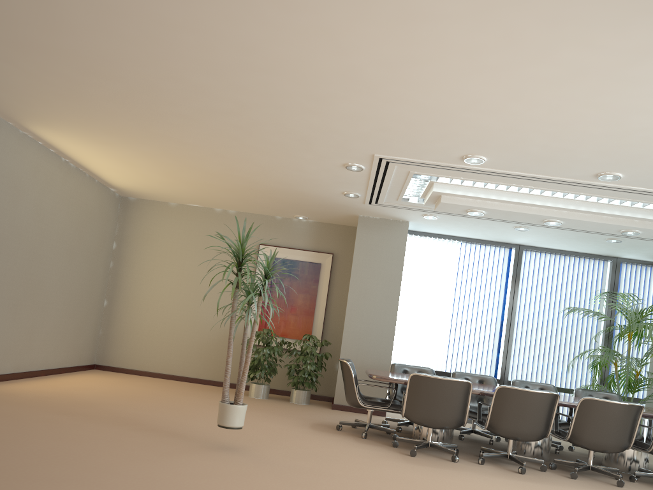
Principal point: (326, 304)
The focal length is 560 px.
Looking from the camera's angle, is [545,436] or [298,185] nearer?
[545,436]

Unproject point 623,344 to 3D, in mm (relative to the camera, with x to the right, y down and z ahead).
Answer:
(4958, 668, 9392)

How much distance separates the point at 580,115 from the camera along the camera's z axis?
432cm

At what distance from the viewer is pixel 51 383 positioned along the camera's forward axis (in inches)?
292

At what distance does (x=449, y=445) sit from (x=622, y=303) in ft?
16.9

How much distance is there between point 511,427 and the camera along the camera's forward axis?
5.68m

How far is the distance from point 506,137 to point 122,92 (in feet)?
11.4

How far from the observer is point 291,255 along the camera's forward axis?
31.8 ft

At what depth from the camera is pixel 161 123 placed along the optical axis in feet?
19.0

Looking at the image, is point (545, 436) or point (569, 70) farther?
point (545, 436)

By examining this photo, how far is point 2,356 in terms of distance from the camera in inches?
274

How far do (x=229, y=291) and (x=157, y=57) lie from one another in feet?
18.5

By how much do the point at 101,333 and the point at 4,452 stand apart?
603 centimetres

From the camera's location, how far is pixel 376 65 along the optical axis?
3973 millimetres

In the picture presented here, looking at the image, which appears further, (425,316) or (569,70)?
(425,316)

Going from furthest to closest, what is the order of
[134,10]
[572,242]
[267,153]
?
[572,242], [267,153], [134,10]

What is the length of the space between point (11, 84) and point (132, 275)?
4.76 meters

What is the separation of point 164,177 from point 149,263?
7.13 ft

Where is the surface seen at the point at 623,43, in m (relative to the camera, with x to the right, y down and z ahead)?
(1.75, -1.54, 3.31)

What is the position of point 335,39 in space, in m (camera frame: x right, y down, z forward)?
(0.06, -1.75, 3.70)

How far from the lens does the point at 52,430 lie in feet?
15.6

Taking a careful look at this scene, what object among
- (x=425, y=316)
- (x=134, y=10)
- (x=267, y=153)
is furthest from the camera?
(x=425, y=316)

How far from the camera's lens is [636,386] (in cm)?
810
